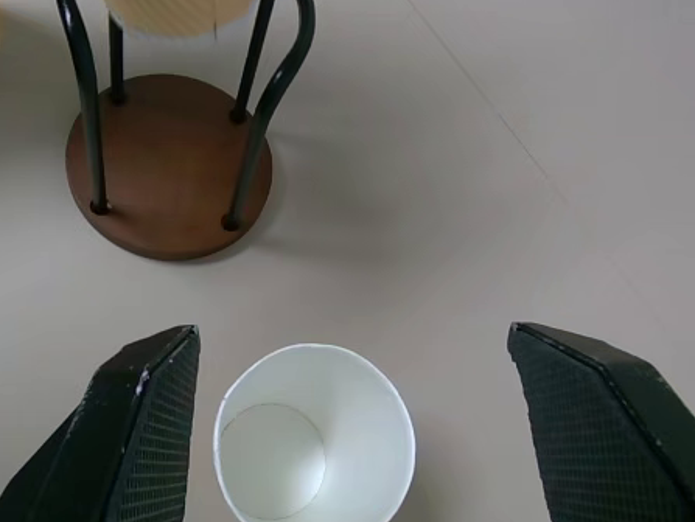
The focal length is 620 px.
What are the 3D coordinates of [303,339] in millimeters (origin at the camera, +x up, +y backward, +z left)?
(-40, -308, 22)

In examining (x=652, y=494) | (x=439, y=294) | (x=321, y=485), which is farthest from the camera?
(x=439, y=294)

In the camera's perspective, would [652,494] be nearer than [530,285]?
Yes

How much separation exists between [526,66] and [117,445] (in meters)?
0.418

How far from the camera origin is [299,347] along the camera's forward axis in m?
0.228

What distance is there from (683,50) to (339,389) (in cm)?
40.4

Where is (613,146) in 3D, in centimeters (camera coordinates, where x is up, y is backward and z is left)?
(7.6, -42.7, -17.6)

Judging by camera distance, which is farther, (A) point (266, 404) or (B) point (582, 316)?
(B) point (582, 316)

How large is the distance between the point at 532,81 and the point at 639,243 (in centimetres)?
12.6

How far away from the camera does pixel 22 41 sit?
0.314m

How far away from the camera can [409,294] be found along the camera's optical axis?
33.6 centimetres

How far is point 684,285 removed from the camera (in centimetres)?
40.8

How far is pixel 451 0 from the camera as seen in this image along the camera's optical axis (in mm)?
424

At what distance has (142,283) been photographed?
11.47 inches

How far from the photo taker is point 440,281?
34.5cm

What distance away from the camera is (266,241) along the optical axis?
319mm

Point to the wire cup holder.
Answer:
(170, 142)
